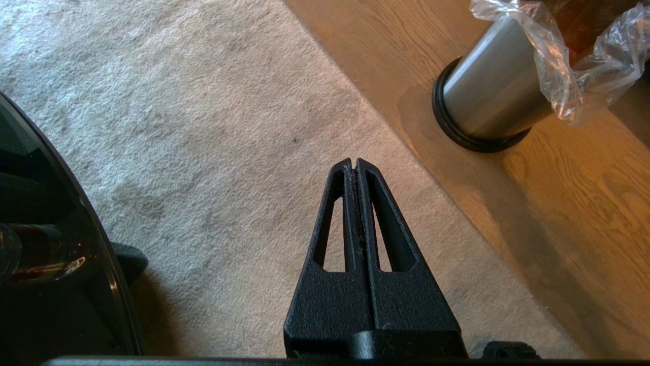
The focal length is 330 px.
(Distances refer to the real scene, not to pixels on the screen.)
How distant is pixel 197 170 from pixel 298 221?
245mm

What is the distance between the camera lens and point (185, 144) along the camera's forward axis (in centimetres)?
72.8

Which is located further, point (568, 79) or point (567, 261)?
point (567, 261)

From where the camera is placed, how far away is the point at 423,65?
2.556ft

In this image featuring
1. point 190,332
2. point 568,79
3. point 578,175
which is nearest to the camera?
point 568,79

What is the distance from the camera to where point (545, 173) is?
0.73m

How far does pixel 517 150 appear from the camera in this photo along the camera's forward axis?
742 mm

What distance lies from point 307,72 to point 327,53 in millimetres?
72

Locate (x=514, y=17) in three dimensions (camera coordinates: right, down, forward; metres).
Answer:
(0.254, -0.231, 0.439)

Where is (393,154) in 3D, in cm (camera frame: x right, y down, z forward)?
(15.2, -7.9, 73.3)

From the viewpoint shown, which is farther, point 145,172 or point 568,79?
point 145,172

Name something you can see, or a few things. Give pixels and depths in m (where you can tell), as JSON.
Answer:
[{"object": "clear bag liner", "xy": [559, 65]}, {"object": "trash bin", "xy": [490, 96], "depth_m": 0.604}]

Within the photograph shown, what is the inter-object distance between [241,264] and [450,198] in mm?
464

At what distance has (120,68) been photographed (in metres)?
0.76

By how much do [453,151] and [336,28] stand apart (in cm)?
40.2

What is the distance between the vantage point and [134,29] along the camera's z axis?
2.560 ft

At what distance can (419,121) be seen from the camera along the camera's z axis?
29.61 inches

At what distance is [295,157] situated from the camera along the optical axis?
72.6 cm
